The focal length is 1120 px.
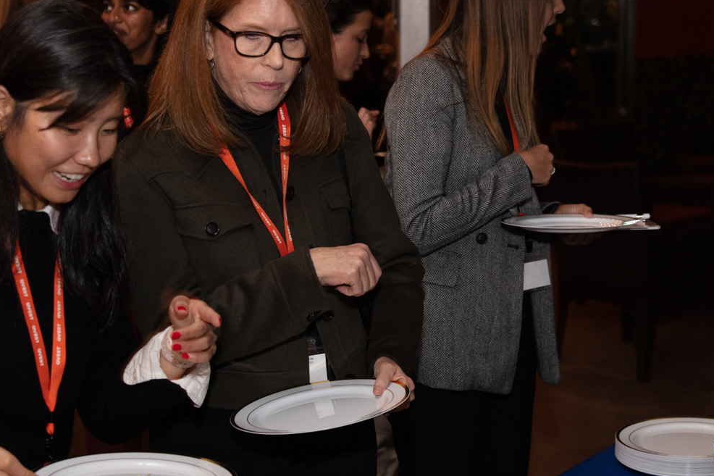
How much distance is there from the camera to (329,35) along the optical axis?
1938 millimetres

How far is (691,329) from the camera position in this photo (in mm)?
6569

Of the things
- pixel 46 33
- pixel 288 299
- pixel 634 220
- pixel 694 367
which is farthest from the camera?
pixel 694 367

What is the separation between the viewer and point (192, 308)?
1647 mm

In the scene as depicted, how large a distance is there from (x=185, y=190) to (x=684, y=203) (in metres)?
5.40

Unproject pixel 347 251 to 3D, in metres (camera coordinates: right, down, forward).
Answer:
(-0.02, 0.02, 1.86)

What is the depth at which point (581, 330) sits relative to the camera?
21.6ft

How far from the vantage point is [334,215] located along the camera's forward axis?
2023 millimetres

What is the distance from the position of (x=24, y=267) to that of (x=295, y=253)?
46 cm

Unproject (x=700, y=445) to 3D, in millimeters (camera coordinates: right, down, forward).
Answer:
(680, 410, 2170)

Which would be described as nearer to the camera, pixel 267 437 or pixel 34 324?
pixel 34 324

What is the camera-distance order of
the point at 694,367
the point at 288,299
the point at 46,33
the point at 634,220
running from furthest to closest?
the point at 694,367, the point at 634,220, the point at 288,299, the point at 46,33

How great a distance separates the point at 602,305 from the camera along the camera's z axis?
7.20 m

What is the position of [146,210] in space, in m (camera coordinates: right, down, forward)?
(-0.35, -0.04, 1.86)

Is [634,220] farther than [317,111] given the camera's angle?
Yes

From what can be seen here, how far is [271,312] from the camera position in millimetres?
1815

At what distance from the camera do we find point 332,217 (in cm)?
202

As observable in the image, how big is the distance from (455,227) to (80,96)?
108 centimetres

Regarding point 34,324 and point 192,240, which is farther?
point 192,240

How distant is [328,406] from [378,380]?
4.7 inches

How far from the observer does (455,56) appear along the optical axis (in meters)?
2.49

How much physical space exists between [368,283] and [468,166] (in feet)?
2.22

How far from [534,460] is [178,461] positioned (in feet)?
10.4
